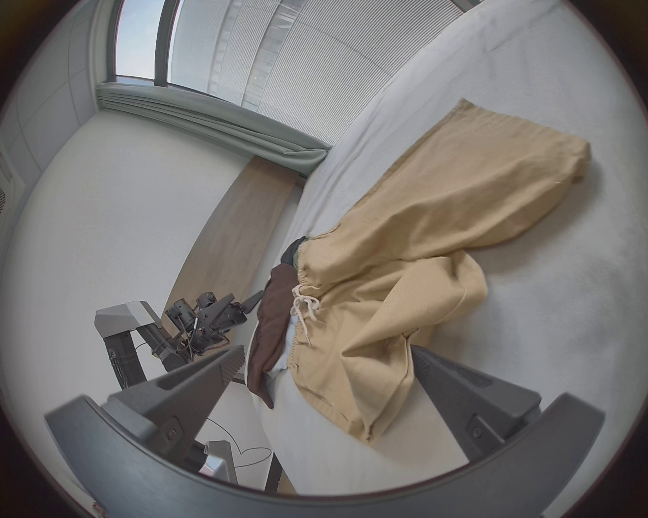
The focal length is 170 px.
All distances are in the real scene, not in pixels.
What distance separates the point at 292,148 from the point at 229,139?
0.457 meters

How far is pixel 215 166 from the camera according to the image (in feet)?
3.394

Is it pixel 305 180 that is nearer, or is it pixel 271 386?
pixel 271 386

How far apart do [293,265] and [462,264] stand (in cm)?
45.6

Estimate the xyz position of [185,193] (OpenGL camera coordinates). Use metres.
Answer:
(-0.875, 0.422, -0.893)

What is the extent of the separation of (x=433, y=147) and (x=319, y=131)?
1.157 m

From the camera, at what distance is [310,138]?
104.4cm

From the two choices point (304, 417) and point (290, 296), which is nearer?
point (304, 417)

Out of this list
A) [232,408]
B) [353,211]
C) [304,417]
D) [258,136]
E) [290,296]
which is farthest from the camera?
[258,136]

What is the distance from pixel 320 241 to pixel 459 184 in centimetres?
28.2

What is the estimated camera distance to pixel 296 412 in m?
0.254

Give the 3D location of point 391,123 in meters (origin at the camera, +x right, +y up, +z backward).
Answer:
(0.186, 0.368, -0.381)

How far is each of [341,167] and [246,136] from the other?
854mm

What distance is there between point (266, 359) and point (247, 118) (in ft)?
4.380

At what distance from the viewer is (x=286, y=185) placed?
1224 mm

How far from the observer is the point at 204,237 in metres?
0.880

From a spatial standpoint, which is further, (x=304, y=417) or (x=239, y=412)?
(x=239, y=412)

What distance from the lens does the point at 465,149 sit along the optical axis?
0.472 ft

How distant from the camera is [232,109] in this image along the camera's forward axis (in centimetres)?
84.6

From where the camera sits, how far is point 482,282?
86 millimetres

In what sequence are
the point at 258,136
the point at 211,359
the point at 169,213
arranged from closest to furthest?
the point at 211,359 < the point at 169,213 < the point at 258,136

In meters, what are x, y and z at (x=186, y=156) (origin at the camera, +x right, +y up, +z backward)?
(-0.976, 0.743, -0.937)

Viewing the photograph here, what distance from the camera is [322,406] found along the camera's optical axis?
195 millimetres
